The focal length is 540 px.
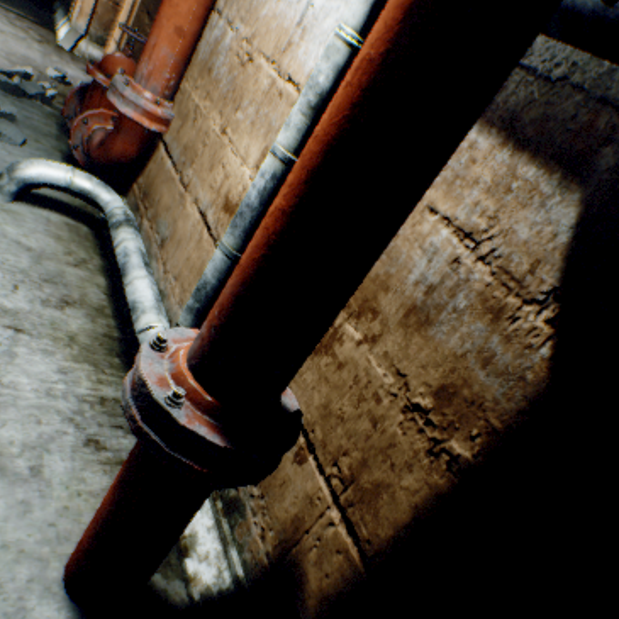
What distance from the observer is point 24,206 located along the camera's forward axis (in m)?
2.92

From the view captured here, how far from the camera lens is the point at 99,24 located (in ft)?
20.0

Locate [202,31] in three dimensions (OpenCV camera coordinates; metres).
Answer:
(-0.52, -1.33, 2.85)

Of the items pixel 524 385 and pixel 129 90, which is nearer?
pixel 524 385

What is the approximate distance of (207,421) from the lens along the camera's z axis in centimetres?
104

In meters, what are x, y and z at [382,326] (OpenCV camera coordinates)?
(0.18, 0.05, 1.34)

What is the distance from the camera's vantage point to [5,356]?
1.95 metres

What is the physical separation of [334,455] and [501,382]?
487 millimetres

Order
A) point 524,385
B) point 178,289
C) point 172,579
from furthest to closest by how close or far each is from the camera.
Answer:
point 178,289
point 172,579
point 524,385

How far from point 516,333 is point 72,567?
1.24 m

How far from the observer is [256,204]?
167cm

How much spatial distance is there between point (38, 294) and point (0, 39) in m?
3.78

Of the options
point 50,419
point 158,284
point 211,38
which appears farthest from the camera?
point 211,38

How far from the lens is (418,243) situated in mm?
1324

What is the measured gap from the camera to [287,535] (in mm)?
1403

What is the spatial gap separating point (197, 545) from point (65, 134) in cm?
342

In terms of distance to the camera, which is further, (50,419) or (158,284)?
(158,284)

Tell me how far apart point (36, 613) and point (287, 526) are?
0.67 metres

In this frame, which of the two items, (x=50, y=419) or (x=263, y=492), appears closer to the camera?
(x=263, y=492)

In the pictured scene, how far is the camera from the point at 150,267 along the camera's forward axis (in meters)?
2.54

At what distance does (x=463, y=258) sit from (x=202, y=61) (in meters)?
2.08

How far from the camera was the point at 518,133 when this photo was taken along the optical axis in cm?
119

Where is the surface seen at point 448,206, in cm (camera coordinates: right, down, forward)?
(32, -23, 128)
